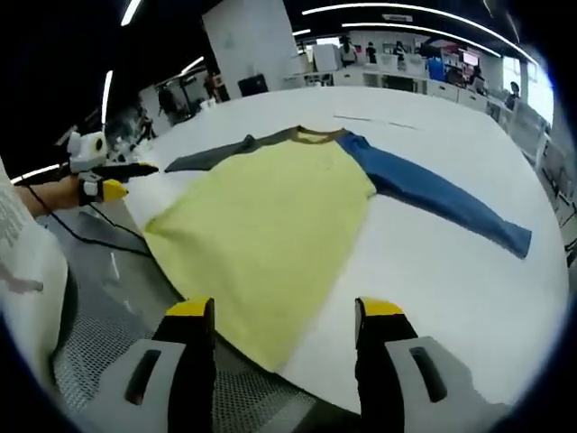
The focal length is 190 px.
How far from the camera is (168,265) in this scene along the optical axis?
0.248 metres

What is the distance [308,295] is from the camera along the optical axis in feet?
0.576

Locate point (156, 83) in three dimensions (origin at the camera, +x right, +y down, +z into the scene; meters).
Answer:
(-3.982, -4.141, 3.793)

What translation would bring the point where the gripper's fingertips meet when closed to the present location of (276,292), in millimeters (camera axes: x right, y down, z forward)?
(-20, 23, 58)

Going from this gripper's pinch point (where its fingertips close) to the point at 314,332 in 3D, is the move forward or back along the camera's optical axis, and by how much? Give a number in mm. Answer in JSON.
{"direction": "forward", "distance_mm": 22}

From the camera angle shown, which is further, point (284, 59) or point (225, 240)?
point (284, 59)

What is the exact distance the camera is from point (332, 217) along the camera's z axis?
0.231 metres

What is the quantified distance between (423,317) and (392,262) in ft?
0.231

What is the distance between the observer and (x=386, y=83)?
7.086 ft

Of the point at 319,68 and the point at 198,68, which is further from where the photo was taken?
the point at 198,68

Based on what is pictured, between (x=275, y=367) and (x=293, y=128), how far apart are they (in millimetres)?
486

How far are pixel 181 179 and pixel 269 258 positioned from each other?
377 mm

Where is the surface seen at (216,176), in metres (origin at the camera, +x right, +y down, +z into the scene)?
(-0.144, -0.086, 0.381)

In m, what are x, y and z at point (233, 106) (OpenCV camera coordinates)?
(-0.342, -0.725, 1.076)

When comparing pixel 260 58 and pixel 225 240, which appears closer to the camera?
pixel 225 240

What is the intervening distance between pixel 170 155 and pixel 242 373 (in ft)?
2.655

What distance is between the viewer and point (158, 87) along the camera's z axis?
3.888 m

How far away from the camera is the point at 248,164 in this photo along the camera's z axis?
1.257 ft

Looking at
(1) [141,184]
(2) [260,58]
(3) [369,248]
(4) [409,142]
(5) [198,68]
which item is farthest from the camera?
(5) [198,68]

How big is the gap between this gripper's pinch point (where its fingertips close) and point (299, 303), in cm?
5.3

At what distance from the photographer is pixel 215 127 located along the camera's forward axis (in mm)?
756

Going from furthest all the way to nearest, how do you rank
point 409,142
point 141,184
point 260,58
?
point 260,58
point 141,184
point 409,142

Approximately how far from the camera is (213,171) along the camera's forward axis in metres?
0.396

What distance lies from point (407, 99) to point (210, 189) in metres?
0.825

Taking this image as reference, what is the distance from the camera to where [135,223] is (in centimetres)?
37.3

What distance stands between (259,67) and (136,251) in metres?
3.107

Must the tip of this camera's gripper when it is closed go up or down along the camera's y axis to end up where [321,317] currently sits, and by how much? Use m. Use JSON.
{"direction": "down", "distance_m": 0.039}
